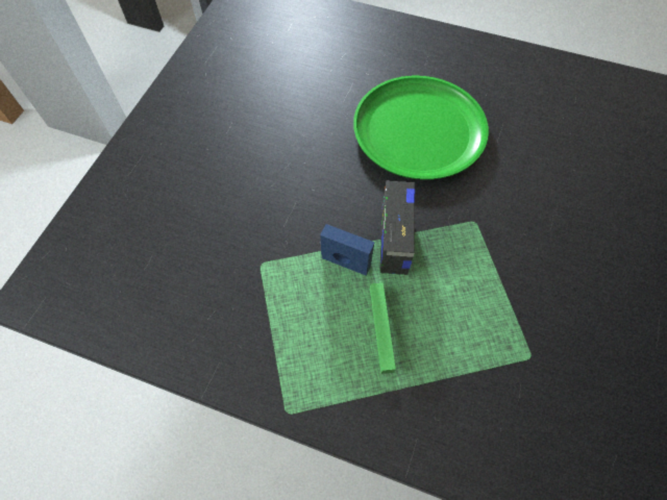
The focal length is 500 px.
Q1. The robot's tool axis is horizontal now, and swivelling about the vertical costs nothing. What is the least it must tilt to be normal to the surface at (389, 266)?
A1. 0°

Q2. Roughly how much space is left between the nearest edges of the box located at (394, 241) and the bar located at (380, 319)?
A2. 24 millimeters

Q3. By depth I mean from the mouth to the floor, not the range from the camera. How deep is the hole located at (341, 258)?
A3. 8 millimeters

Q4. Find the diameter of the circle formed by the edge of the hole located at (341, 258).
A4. 29 millimeters

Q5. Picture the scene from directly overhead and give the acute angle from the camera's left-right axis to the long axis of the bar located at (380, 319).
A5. 85°

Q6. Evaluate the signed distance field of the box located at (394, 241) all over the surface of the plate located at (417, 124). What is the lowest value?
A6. 48 millimeters

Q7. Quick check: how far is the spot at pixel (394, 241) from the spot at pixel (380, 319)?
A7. 114 millimeters

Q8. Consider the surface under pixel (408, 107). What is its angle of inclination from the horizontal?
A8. 0°

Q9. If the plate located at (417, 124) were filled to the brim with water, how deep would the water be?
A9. 17 millimeters

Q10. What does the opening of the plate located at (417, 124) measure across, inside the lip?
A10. 229 millimeters

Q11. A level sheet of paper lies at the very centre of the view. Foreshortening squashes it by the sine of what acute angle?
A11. 62°

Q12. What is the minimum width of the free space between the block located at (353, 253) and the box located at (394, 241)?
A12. 14 millimeters

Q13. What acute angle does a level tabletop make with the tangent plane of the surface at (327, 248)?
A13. 90°

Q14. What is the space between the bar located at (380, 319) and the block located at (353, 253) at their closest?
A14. 22 millimeters

